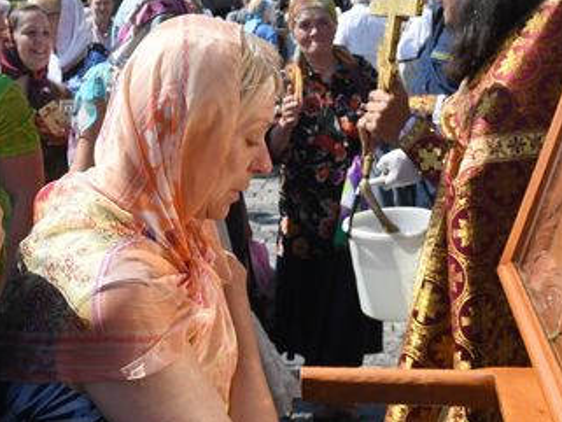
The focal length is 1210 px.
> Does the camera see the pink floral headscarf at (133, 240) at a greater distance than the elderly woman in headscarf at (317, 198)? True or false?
False.
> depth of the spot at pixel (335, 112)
Around 4.2 metres.
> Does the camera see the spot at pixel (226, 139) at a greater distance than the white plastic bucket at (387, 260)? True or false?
False.
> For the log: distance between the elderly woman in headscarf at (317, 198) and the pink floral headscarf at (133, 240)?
Around 2.3 metres.
